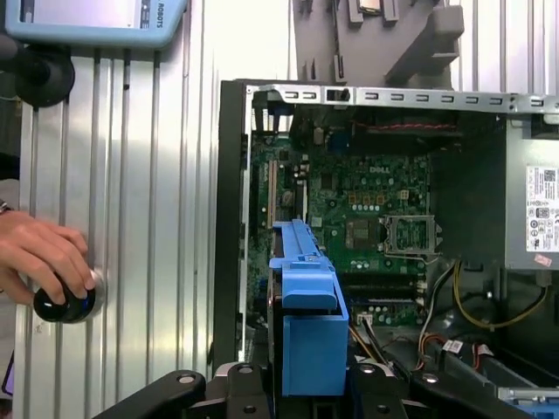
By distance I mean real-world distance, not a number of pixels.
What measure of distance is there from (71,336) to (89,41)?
1.258 ft

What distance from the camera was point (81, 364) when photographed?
1.483ft

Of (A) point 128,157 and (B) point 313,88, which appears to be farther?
(A) point 128,157

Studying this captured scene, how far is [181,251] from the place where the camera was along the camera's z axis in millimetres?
463

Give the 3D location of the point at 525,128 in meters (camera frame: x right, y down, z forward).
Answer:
(0.226, -0.077, 0.313)

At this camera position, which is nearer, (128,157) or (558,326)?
(558,326)

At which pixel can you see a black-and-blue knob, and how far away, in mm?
(55, 310), 403 mm

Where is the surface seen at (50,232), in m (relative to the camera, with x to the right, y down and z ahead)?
(-0.275, 0.023, 0.416)

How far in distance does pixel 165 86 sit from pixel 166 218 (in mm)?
179

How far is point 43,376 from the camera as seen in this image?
450 millimetres

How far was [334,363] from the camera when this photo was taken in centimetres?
11.4

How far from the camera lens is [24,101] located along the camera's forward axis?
458mm

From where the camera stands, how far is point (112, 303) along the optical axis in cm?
45.6

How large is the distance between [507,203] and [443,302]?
19.5 cm

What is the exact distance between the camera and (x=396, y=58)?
0.468 m

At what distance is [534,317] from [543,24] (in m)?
0.406

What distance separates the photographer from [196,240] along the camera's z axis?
46.4cm

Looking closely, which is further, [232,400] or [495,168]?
[495,168]
